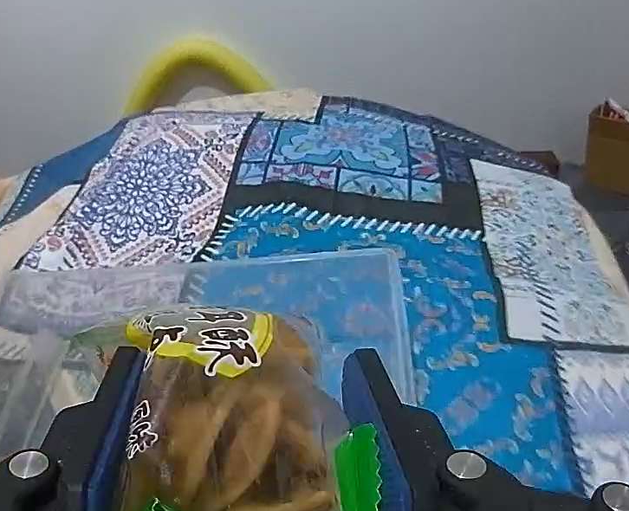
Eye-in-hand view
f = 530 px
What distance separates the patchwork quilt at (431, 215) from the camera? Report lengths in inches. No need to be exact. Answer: 18 inches
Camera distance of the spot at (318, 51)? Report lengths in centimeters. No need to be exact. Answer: 126 centimeters
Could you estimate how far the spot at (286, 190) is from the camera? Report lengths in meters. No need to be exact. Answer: 0.47 meters
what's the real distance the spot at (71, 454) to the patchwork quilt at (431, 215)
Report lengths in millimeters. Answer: 409 millimeters
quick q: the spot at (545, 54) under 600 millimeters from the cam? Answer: no
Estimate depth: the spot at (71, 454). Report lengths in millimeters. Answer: 77 millimeters
